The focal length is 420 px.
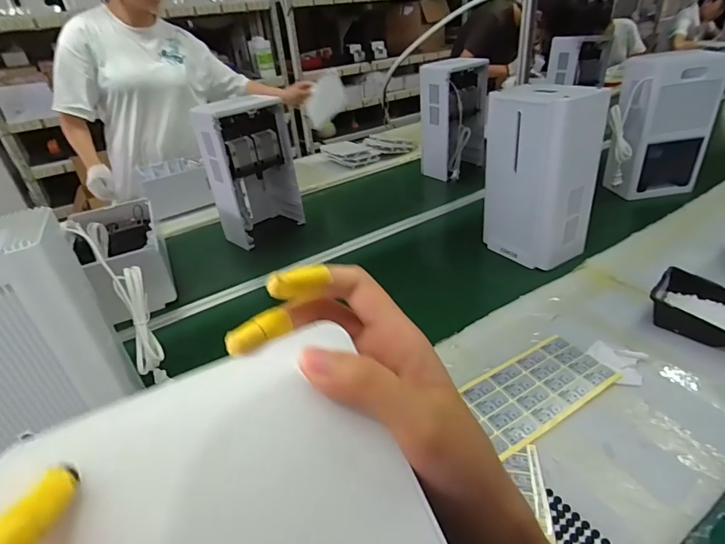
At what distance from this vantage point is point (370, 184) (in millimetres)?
1665

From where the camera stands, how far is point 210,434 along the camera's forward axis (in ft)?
0.519

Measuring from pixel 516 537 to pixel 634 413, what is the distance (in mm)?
508

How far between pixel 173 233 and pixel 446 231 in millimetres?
894

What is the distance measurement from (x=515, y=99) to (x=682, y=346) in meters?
0.529

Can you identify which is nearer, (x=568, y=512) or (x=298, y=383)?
(x=298, y=383)

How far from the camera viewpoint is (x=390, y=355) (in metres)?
0.198

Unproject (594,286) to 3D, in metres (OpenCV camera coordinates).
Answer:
(0.435, 0.028, 0.771)

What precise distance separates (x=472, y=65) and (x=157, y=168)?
107.5 cm

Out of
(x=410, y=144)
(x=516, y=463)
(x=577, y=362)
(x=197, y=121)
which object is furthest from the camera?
(x=410, y=144)

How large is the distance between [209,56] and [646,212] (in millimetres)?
1525

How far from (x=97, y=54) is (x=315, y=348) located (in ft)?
5.066

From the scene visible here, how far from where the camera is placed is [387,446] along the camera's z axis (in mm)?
175

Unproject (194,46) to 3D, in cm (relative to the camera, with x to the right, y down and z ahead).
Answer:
(-59.4, -80.4, 148.8)

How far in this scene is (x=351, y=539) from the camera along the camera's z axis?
0.534ft

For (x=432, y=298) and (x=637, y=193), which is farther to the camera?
(x=432, y=298)

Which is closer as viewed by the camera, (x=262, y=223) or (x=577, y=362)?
(x=577, y=362)

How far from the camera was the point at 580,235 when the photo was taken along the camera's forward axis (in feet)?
2.968

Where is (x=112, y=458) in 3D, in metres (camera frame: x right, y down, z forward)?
(-0.087, 0.065, 0.149)

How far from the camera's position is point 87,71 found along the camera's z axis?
4.307ft

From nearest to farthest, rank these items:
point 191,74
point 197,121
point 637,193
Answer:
point 197,121 → point 637,193 → point 191,74

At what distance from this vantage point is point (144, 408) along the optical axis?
0.156 m

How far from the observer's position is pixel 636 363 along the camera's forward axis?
2.080ft
